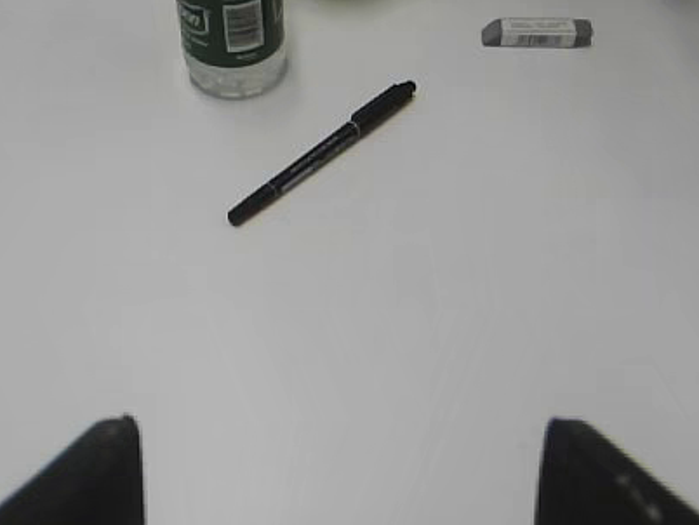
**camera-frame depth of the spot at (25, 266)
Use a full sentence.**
In camera coordinates, the spot at (25, 266) has a depth of 42.2 cm.

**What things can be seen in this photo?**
A black pen, the lower part of a clear container with a dark green label, and a small grey object with a white barcoded wrapper are on a white surface, with two dark gripper fingers at the bottom edge.

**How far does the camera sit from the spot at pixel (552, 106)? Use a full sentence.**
The spot at pixel (552, 106) is at a depth of 49.9 cm.

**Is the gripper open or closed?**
The gripper is open, with its two dark fingers spread wide apart.

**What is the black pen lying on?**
A plain white surface

